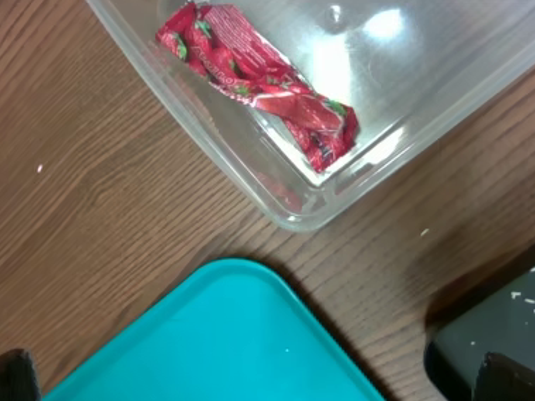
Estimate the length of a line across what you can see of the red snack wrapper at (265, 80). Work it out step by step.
Real size ≈ 13.3 cm
Endpoints: (179, 9), (349, 149)
Size in pixels = √((349 - 179)² + (149 - 9)²) = 220 px
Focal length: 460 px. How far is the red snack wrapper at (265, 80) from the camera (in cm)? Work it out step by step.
Depth = focal length · real size / size in pixels = 460 · 13.3 / 220 = 27.8 cm
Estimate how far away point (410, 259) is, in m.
0.312
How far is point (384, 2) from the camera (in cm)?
29.1
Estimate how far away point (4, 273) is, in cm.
39.1
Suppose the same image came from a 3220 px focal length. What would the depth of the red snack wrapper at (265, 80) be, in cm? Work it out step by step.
Depth = focal length · real size / size in pixels = 3220 · 13.3 / 220 = 194.7 cm
